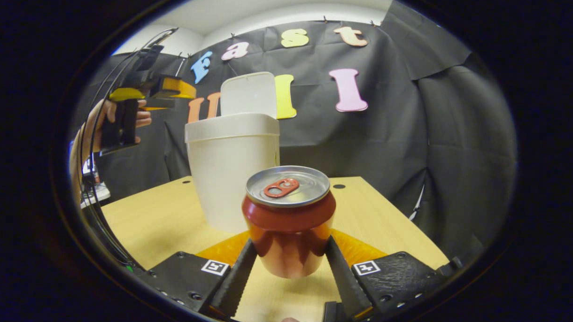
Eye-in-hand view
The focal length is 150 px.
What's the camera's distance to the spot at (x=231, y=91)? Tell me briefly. 43.3 cm.
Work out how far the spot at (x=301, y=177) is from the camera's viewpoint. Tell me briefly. Maybe 10.6 cm.
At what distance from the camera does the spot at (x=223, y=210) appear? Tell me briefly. Around 30.7 cm.
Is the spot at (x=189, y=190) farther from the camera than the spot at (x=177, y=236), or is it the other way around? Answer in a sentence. The spot at (x=189, y=190) is deeper.
